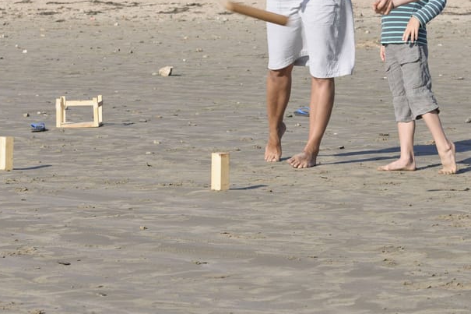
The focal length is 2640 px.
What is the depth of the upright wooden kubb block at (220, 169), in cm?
1284.3
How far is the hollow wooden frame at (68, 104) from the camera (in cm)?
1737.4
